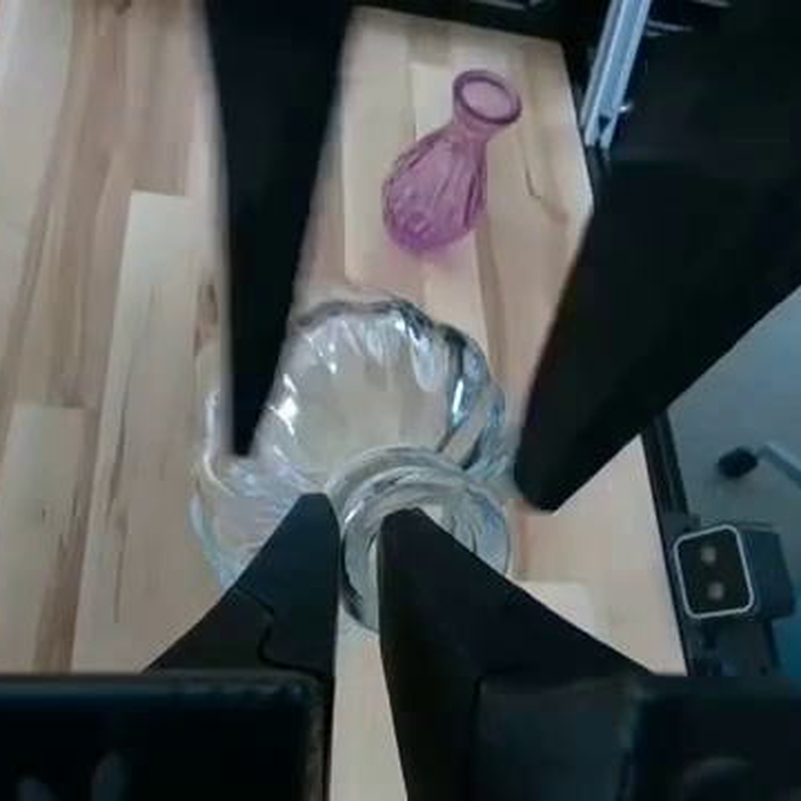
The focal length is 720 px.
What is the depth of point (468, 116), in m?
0.36
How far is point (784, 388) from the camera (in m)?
1.60
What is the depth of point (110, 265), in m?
0.41
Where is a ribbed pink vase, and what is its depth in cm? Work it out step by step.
Position in the image: (432, 190)
Edges: (407, 249), (494, 74)
Size in pixels = √((494 − 407)² + (249 − 74)²) = 195 px
Physical size ≈ 11.3 cm
Distance from the camera = focal length × physical size / size in pixels = 720 × 11.3 / 195 = 41.7 cm
